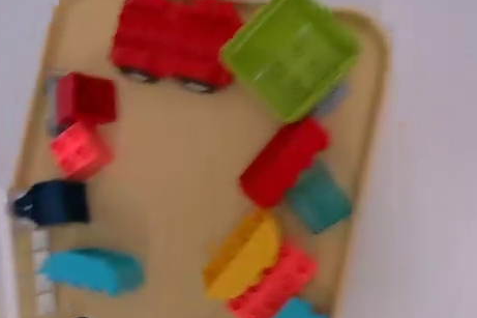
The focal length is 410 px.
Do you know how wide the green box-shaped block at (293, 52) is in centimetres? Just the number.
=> 6.7
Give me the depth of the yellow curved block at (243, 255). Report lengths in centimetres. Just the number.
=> 25.2
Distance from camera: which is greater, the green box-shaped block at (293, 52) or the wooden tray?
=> wooden tray
